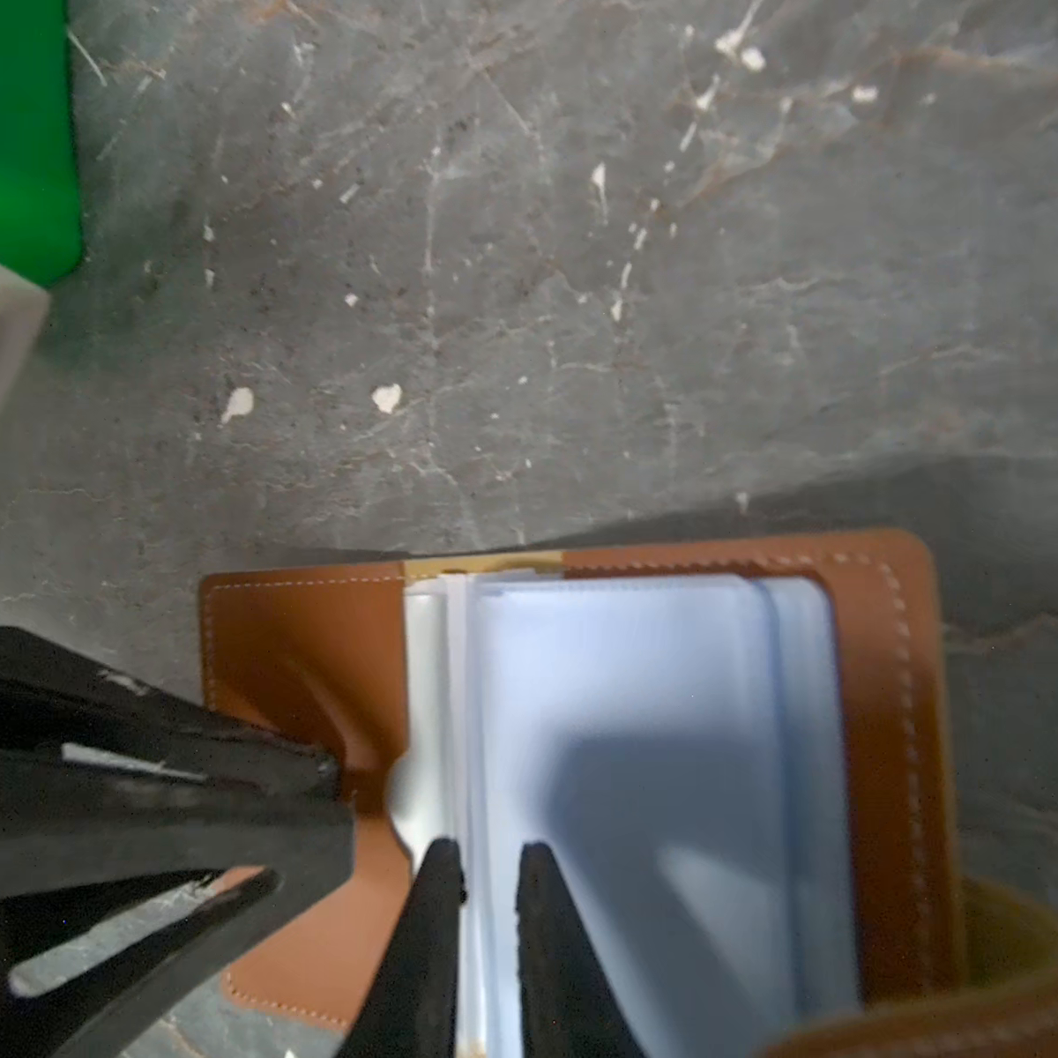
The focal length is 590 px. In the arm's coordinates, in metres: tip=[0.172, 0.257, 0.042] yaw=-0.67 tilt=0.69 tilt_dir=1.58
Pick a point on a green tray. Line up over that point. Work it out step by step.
Green tray: pixel (0, 41)
Spot straight below the gripper: (519, 834)
Offset right in the picture ≈ -0.170 m
Offset up in the picture ≈ 0.201 m
Picture right, in the arm's axes = (cos(yaw), sin(yaw)) = (cos(-0.67), sin(-0.67)) = (0.784, -0.621)
Picture up, in the arm's axes = (-sin(yaw), cos(yaw)) = (0.621, 0.784)
Move = offset right × picture right + offset up × picture up = -0.170 × (0.784, -0.621) + 0.201 × (0.621, 0.784) = (-0.008, 0.263) m
Target = tip + move = (0.172, 0.257) + (-0.008, 0.263) = (0.164, 0.520) m
Length of the move = √((-0.008)² + 0.263²) = 0.263 m
Already lined up (within 0.02 m)? 0.263 ≥ 0.02, so no
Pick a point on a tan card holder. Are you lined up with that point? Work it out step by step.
Tan card holder: pixel (294, 677)
Spot straight below the gripper: (519, 834)
Offset right in the picture ≈ -0.065 m
Offset up in the picture ≈ 0.020 m
Picture right, in the arm's axes = (cos(yaw), sin(yaw)) = (cos(-0.67), sin(-0.67)) = (0.784, -0.621)
Picture up, in the arm's axes = (-sin(yaw), cos(yaw)) = (0.621, 0.784)
Move = offset right × picture right + offset up × picture up = -0.065 × (0.784, -0.621) + 0.020 × (0.621, 0.784) = (-0.039, 0.056) m
Target = tip + move = (0.172, 0.257) + (-0.039, 0.056) = (0.133, 0.313) m
Length of the move = √((-0.039)² + 0.056²) = 0.068 m
Lined up (within 0.02 m)? 0.068 ≥ 0.02, so no
